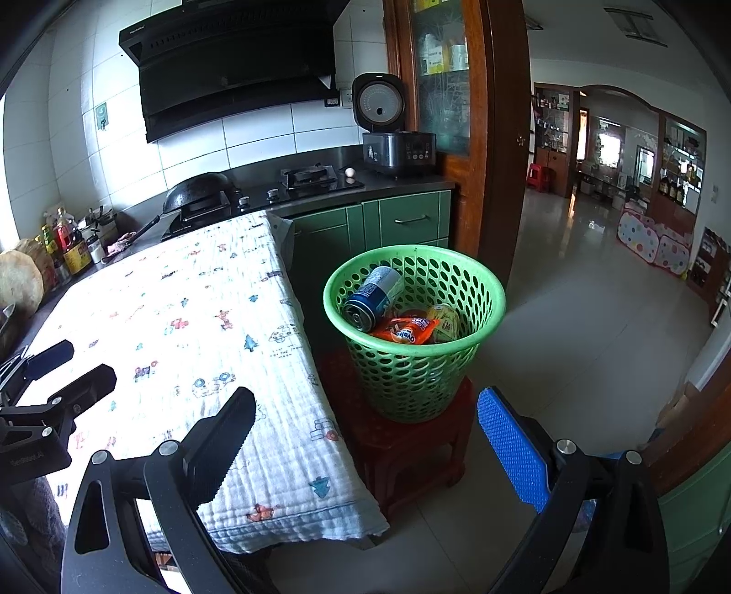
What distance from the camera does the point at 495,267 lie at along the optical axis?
120.2 cm

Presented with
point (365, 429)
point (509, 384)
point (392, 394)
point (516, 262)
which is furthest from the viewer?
point (516, 262)

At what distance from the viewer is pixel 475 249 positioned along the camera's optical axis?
3.589 ft

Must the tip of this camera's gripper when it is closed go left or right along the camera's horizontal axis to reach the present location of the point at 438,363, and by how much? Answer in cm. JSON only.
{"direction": "right", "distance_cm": 9.3}

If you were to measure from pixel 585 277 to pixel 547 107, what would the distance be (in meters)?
3.879

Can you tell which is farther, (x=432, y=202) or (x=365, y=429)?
(x=432, y=202)

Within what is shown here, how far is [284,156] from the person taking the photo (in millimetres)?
1156

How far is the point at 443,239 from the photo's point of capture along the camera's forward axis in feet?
3.754

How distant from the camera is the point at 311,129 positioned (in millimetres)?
1135

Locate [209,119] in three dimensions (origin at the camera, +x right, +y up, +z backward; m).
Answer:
(-0.671, 0.832, -0.869)

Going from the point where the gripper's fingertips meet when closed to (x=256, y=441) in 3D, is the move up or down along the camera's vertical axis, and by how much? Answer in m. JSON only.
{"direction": "down", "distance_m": 0.075}

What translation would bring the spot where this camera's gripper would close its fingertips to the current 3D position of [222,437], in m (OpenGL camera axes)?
(-0.049, -0.006, 0.050)

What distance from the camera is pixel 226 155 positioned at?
1044 millimetres

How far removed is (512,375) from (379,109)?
4.537 feet

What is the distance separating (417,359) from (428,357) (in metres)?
0.014

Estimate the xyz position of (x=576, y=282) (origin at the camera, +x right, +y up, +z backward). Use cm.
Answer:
(163.7, 22.3, -172.0)

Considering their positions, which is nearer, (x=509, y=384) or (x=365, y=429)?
(x=365, y=429)

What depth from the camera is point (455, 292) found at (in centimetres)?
50.7

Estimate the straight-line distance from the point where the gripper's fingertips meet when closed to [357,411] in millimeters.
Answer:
425

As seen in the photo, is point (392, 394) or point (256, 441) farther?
point (392, 394)

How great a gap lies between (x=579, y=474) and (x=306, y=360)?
0.873ft

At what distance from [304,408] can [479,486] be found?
88.0cm

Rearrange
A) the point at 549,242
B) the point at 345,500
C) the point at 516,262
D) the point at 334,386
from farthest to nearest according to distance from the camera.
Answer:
the point at 549,242 > the point at 516,262 > the point at 334,386 > the point at 345,500

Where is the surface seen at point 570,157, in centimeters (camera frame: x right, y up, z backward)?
(348.7, 260.4, -327.6)

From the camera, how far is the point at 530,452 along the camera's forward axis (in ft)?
0.220

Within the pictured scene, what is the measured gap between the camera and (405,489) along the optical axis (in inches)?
25.91

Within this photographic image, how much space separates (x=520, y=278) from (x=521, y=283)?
0.074m
